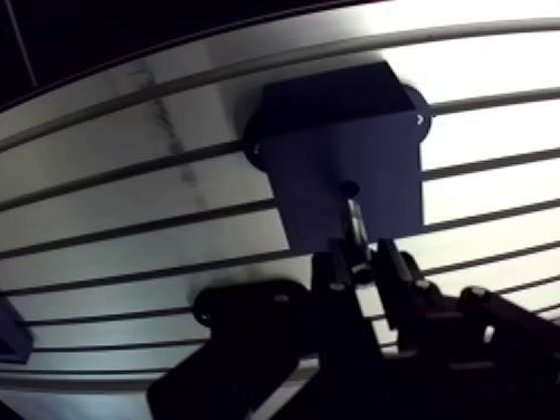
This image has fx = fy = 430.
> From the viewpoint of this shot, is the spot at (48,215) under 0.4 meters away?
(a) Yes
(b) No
a
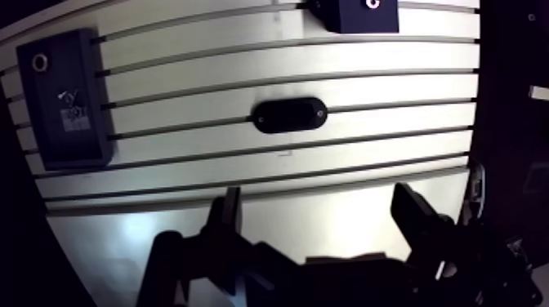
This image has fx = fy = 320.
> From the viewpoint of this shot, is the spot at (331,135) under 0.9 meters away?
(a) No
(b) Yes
b
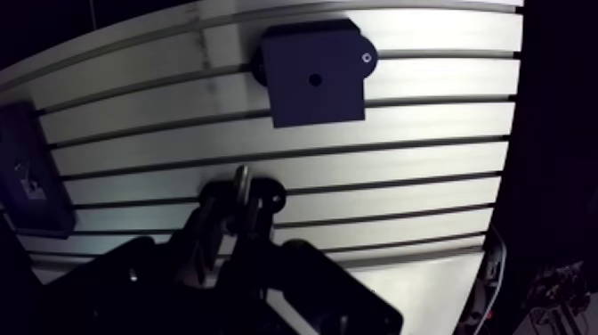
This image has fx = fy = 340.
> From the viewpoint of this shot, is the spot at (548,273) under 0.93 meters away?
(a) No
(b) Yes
a
